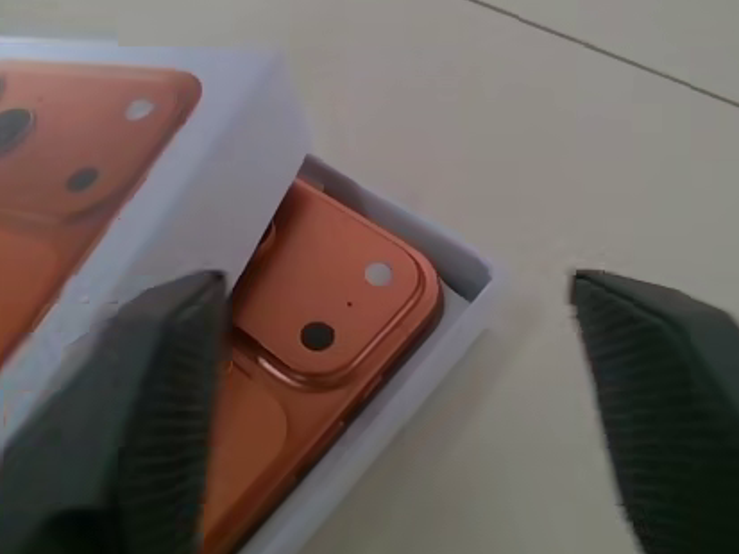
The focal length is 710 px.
Input: For my depth test, please say which of the point at 693,340 and the point at 246,260 is the farther object.
Output: point at 246,260
Input: How far does the point at 203,111 lie from the point of view of this shot (centimetres)? Digits only.
Output: 13.9
Input: How far is the point at 693,340 located from the point at 246,260 (centimetres)? Digits only.
Output: 9.3
Input: Depth of the point at 321,243 from the viewer (centimetres)? Digits only.
Output: 15.6
Input: distance camera the point at 319,508
In centimetres, please. Digits only.
Output: 13.7
Input: Is the point at 15,220 in excess of 7 centimetres from the lens?
Output: yes
